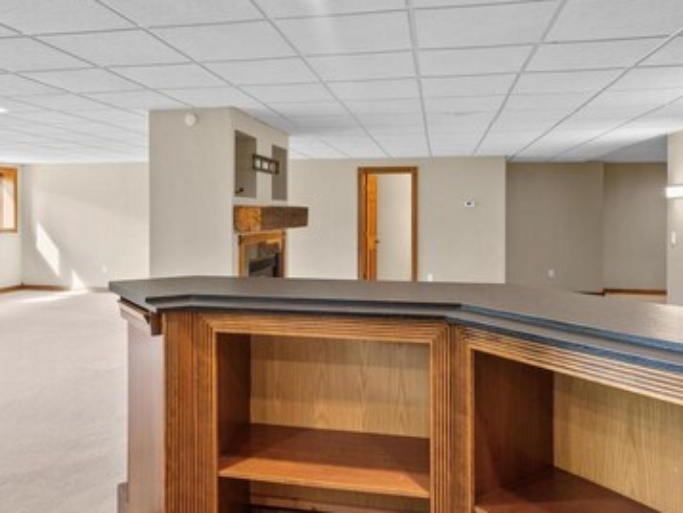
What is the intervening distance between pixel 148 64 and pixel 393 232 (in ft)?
23.7

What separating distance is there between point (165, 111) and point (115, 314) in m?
4.22

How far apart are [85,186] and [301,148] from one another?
471 centimetres

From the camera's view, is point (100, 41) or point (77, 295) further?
point (77, 295)

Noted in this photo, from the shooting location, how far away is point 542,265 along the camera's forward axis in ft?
32.5

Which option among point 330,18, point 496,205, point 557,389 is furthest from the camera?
point 496,205

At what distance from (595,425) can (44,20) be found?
2.79m

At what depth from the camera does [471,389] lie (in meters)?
1.76

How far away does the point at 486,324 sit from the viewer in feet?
5.45

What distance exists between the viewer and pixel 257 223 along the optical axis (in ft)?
16.1

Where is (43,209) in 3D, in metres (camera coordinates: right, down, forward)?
(-5.36, -0.86, 10.00)

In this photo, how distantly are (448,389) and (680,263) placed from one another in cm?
541

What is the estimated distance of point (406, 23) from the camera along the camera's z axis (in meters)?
2.64

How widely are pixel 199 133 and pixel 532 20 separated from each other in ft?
9.62

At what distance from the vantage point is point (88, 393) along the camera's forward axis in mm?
4686

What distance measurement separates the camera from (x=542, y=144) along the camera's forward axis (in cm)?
726

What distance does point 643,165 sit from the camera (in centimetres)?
980

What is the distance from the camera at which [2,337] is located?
6.52m

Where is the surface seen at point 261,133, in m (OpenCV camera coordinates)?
(-0.78, -1.19, 5.38)

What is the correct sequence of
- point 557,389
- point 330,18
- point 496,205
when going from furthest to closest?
1. point 496,205
2. point 330,18
3. point 557,389

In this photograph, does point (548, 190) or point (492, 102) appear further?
point (548, 190)

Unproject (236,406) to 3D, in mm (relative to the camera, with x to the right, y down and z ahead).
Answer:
(-403, 566, 2200)

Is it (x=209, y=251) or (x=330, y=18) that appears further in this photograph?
(x=209, y=251)
